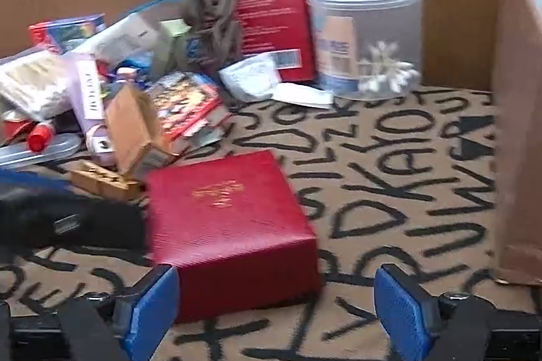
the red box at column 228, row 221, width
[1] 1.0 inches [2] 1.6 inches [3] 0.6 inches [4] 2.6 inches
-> 4
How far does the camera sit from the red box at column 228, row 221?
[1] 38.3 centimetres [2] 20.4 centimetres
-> 2
